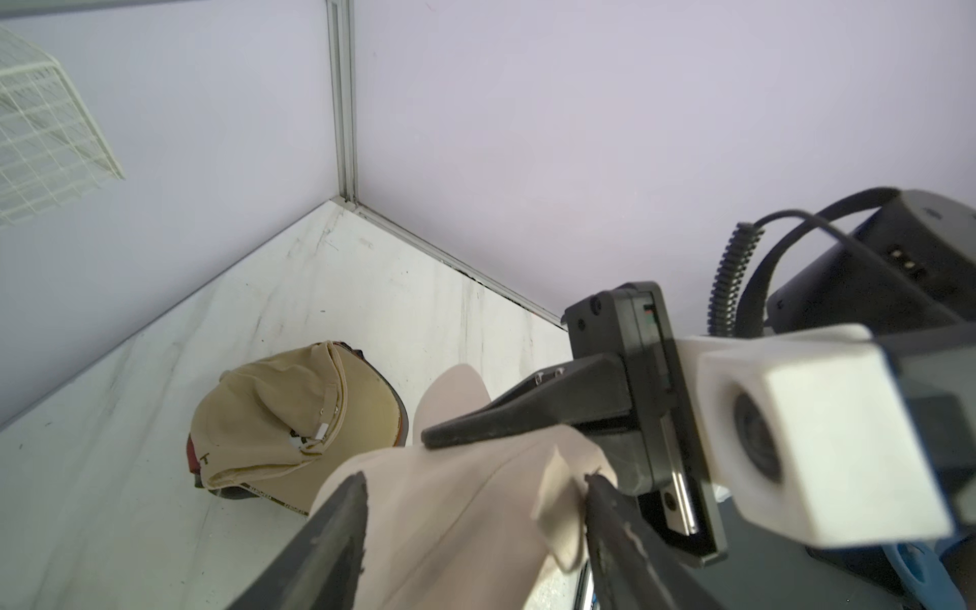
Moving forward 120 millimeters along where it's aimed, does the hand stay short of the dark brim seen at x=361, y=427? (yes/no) yes
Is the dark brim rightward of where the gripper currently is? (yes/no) no
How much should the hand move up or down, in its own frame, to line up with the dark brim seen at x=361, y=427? 254 millimeters down
